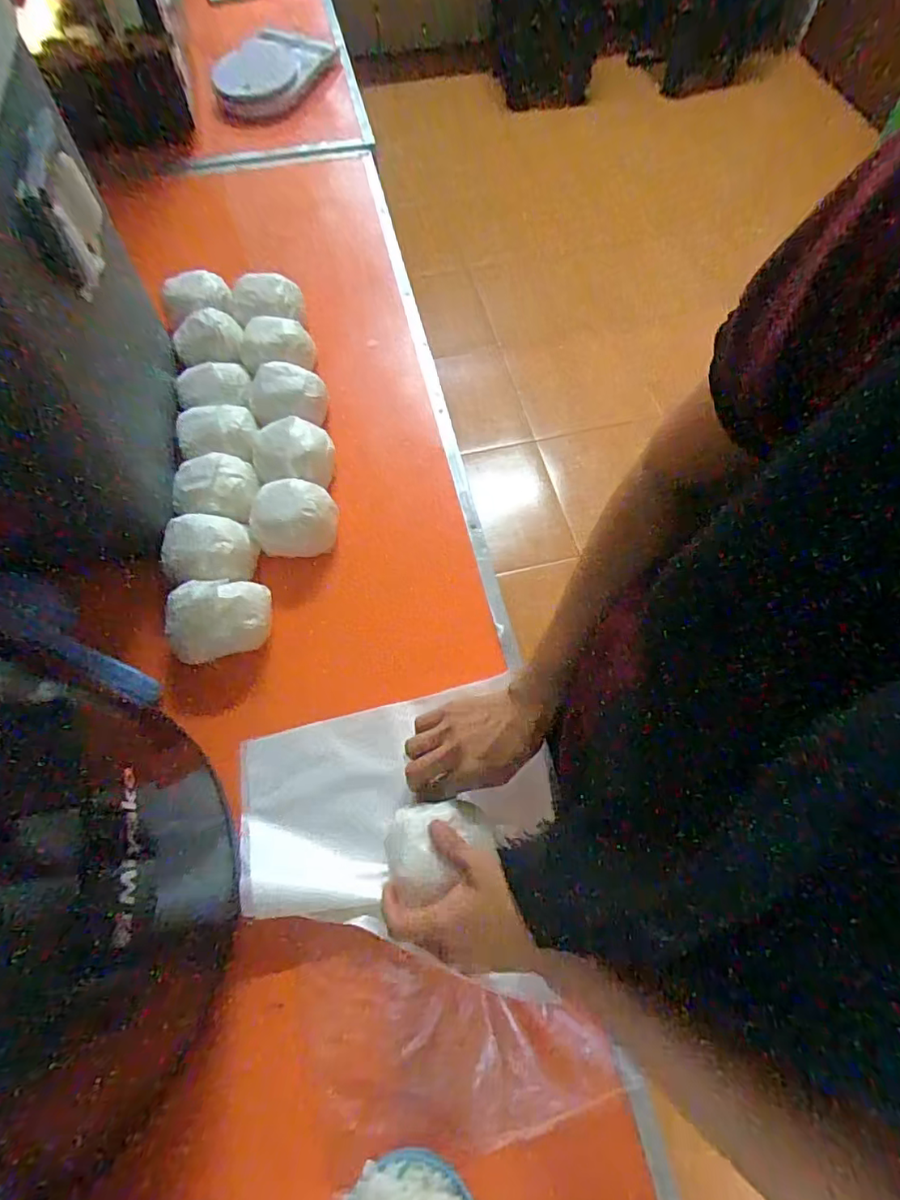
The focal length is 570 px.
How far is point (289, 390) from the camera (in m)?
0.61
